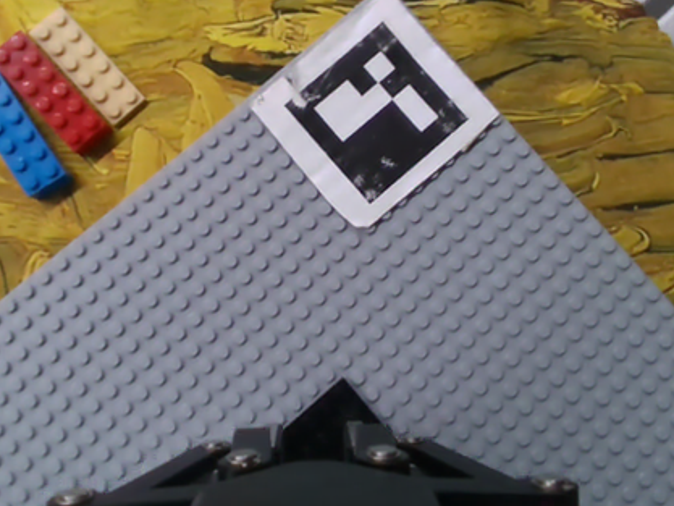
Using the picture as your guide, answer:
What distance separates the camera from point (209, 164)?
27.7 centimetres

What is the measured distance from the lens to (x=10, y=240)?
276mm

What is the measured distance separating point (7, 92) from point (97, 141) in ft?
0.119

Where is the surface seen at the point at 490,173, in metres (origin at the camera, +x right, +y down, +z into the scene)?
(0.059, -0.030, 0.281)

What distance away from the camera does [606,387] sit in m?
0.276

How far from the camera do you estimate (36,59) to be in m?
0.269

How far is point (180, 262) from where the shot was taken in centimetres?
27.5

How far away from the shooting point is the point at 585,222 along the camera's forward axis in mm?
280

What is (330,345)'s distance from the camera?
0.273 metres

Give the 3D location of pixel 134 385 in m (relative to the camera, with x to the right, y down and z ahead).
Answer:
(-0.075, 0.049, 0.272)

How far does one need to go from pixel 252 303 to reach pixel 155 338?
3.8 cm

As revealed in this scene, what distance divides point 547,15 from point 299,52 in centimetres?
9.8

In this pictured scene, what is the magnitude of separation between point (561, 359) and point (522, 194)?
6.4 centimetres

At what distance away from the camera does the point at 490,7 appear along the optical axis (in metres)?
0.283

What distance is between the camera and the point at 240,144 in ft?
0.911

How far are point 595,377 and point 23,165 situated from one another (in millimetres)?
226

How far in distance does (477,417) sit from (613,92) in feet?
0.446

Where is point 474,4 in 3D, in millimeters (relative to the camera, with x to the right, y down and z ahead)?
(53, -97, 283)
